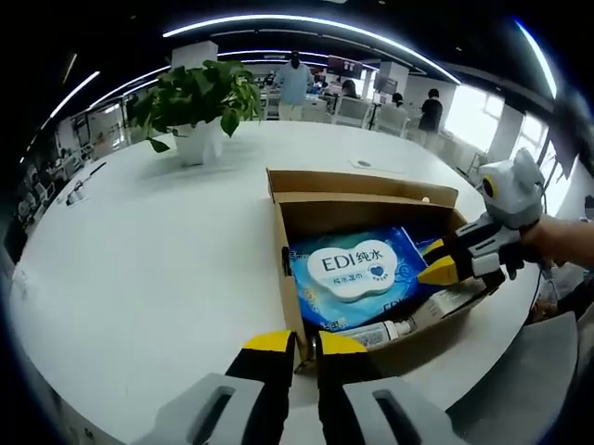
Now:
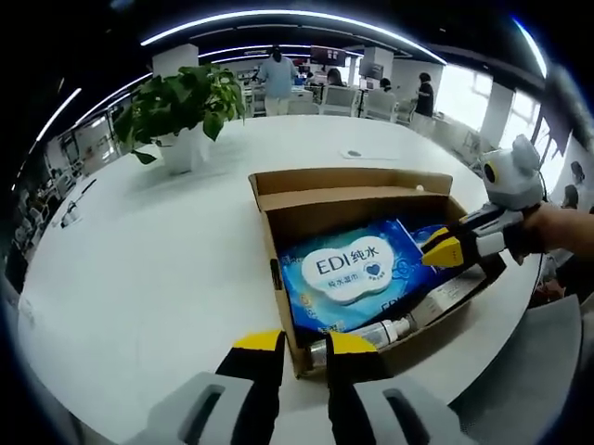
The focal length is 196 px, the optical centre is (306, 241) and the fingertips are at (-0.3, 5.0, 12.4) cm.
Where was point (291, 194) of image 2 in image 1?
[304, 192]
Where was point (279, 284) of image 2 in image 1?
[289, 271]
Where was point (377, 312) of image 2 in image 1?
[379, 312]
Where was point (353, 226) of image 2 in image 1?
[359, 229]
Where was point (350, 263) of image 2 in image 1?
[355, 263]
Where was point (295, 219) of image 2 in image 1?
[305, 216]
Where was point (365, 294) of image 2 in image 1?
[368, 294]
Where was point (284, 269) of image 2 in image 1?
[291, 262]
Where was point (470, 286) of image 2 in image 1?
[471, 293]
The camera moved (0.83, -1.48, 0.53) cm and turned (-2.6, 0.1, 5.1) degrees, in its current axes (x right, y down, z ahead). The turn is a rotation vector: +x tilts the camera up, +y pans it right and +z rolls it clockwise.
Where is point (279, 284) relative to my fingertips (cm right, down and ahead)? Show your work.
Same point in image 1: (289, 271)
Lens distortion: small
Without the rotation = (289, 271) rotated by (2.6, -0.1, -5.1) degrees = (291, 263)
Parallax in y = 263 − 284 = -21 px
Pixels from centre = 263 − 241 = 22 px
Depth = (focal length × move down − pixels from centre × move ahead) ÷ parallax = (196 × (-1.48) − 22 × 0.53) ÷ (-21) = (-290.08 − 11.66) ÷ (-21) = -301.74 ÷ (-21) = 14.4 cm
Right of the camera = (x − centre x) × depth ÷ focal length = (279 − 306) × 14.4 ÷ 196 = -2.0 cm
Down from the camera = (y − centre y) × depth ÷ focal length = (284 − 241) × 14.4 ÷ 196 = 3.2 cm
From the fingertips = (right, down, depth) − fingertips = (-2.0, 3.2, 14.4) − (-0.3, 5.0, 12.4) = (-1.7, -1.8, 2.0) cm
Between the fingers? no
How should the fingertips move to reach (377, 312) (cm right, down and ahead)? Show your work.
Same point in image 1: (379, 312)
Lens distortion: small
Without the rotation = (379, 312) rotated by (2.6, -0.1, -5.1) degrees = (383, 295)
Parallax in y = 295 − 312 = -17 px
Pixels from centre = 295 − 241 = 54 px
Depth = (focal length × move down − pixels from centre × move ahead) ÷ parallax = (196 × (-1.48) − 54 × 0.53) ÷ (-17) = (-290.08 − 28.62) ÷ (-17) = -318.7 ÷ (-17) = 18.7 cm
Right of the camera ≈ 7.5 cm
Down from the camera ≈ 7.5 cm
From the fingertips = (right, down, depth) − fingertips = (7.5, 7.5, 18.7) − (-0.3, 5.0, 12.4) = (7.8, 2.5, 6.3) cm
Between the fingers? no
